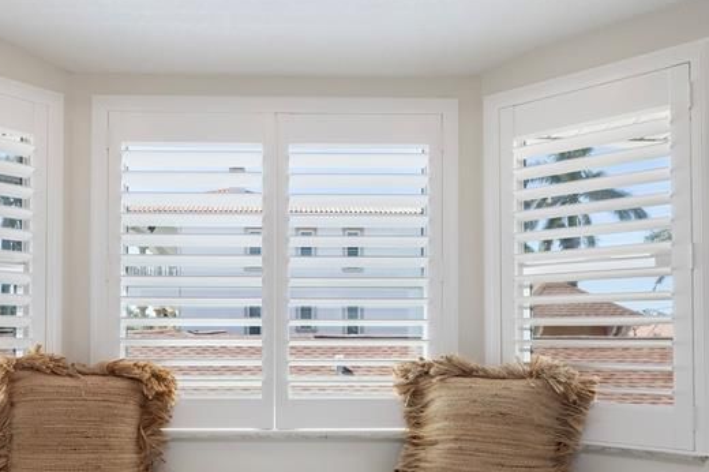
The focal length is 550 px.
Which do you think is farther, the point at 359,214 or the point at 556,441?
the point at 359,214

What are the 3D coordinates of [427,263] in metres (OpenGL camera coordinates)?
(0.30, -0.14, -2.42)

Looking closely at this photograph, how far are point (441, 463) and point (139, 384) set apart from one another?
121 centimetres

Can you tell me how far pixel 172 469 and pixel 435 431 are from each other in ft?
3.58

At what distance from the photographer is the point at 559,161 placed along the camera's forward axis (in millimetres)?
2374

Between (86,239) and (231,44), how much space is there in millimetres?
998

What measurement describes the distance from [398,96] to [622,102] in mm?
852

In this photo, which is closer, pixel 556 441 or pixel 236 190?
pixel 556 441

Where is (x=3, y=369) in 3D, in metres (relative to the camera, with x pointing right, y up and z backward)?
(-1.30, -0.49, -1.83)

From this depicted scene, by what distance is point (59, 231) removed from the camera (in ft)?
7.17

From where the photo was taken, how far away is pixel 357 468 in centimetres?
221

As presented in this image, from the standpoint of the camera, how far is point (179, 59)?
2.34 m

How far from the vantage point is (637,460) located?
80.7 inches

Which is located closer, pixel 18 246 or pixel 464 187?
pixel 18 246

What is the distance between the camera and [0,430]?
1783 mm

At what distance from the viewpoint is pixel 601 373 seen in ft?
7.06

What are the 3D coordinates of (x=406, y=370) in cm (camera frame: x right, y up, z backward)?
(21, -57, -224)

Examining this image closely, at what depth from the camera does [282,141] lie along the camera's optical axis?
2442 millimetres

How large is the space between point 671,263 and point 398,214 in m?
1.01

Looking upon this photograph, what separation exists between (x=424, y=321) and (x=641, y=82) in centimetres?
117

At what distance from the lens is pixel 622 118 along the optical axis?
90.1 inches
